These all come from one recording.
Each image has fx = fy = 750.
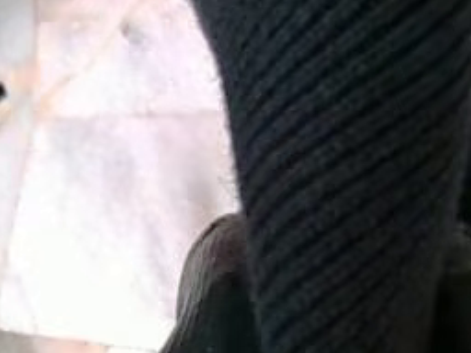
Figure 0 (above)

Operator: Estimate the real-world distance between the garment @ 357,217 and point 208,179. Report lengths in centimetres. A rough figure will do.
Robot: I'd say 91 cm.
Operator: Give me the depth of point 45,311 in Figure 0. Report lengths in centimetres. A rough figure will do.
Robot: 110 cm from the camera.
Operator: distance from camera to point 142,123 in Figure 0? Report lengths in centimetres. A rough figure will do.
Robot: It's roughly 102 cm from the lens.
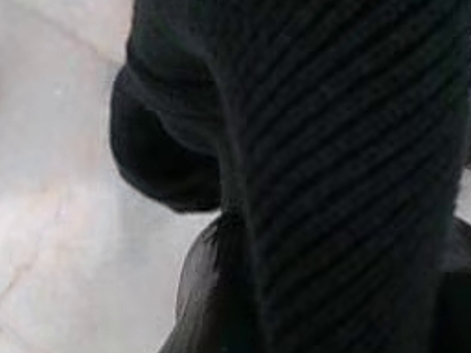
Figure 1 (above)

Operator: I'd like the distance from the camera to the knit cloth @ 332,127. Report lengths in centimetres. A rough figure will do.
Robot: I'd estimate 6 cm.
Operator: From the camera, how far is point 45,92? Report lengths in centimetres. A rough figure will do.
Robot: 84 cm or so.
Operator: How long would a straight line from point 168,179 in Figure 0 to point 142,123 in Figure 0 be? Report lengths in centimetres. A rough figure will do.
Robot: Close to 8 cm.
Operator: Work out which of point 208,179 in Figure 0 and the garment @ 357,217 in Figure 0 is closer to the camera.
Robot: Should be the garment @ 357,217 in Figure 0.
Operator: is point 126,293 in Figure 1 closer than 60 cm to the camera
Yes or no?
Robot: No
